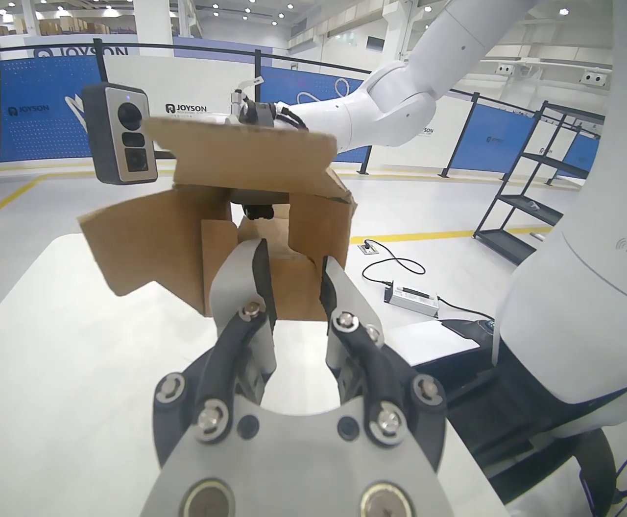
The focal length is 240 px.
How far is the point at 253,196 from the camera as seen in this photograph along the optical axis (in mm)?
163

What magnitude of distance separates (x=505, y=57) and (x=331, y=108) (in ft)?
19.241

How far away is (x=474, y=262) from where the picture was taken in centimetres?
172.6

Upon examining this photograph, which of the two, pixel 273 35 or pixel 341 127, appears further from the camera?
pixel 273 35

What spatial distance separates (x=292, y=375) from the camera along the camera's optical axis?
306 mm

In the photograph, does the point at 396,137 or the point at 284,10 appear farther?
the point at 284,10

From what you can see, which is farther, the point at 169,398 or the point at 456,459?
the point at 456,459

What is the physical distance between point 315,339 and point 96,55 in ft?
10.226

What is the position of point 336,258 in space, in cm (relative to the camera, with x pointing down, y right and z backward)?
(-0.2, 2.0, -12.5)

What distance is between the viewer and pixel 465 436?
519mm

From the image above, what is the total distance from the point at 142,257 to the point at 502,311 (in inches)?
20.06

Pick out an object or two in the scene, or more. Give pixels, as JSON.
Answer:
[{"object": "shelf rack", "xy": [533, 195]}]

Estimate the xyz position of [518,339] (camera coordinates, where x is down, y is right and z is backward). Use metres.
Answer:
(0.116, 0.333, -0.336)

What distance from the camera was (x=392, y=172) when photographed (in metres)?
3.501

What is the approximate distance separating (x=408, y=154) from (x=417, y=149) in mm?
143

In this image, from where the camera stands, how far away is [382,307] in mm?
1267

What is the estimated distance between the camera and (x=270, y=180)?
0.094 meters

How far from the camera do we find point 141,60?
202.4 centimetres
